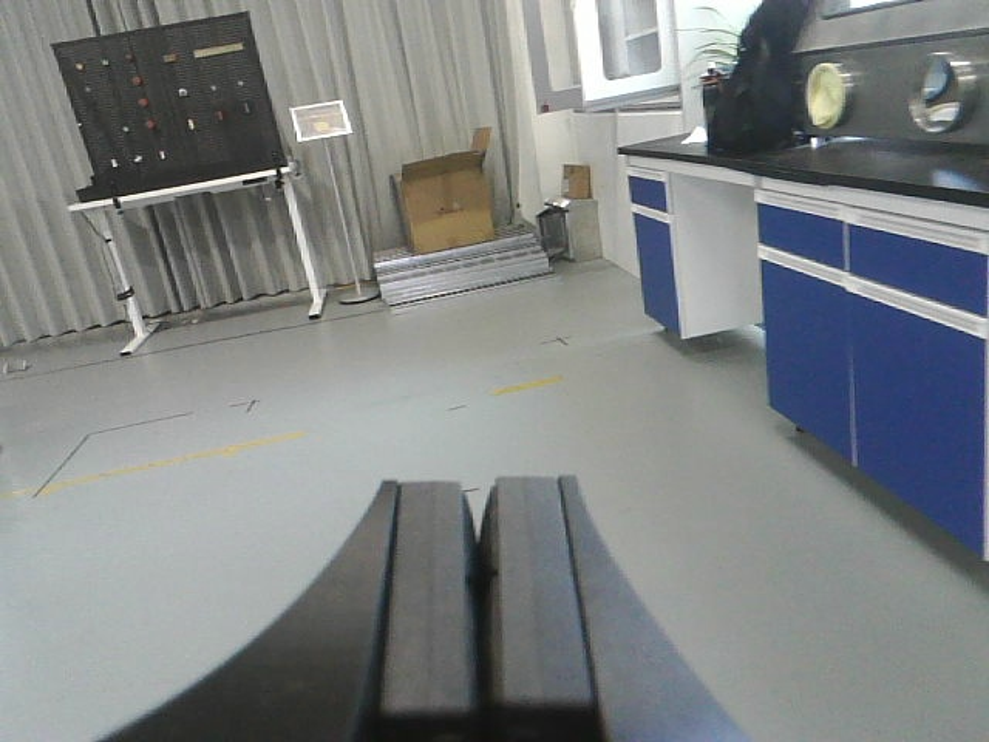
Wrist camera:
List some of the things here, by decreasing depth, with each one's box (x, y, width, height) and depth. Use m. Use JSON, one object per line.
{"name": "cardboard box", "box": [561, 164, 31, 35], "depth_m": 4.483}
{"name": "cardboard box", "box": [400, 128, 94, 126], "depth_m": 4.380}
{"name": "stack of metal panels", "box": [374, 226, 178, 80], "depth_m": 4.306}
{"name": "black pegboard", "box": [53, 12, 233, 189], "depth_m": 3.941}
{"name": "green potted plant", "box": [685, 6, 55, 118], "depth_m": 2.866}
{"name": "blue cabinet", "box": [634, 213, 46, 119], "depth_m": 2.832}
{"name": "black bag", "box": [708, 0, 102, 153], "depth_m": 1.989}
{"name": "blue cabinet", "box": [762, 260, 91, 199], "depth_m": 1.869}
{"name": "round gauge", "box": [807, 63, 46, 67], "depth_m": 1.806}
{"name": "blue cabinet", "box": [850, 295, 136, 258], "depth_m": 1.473}
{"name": "round gauge", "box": [909, 53, 69, 80], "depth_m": 1.444}

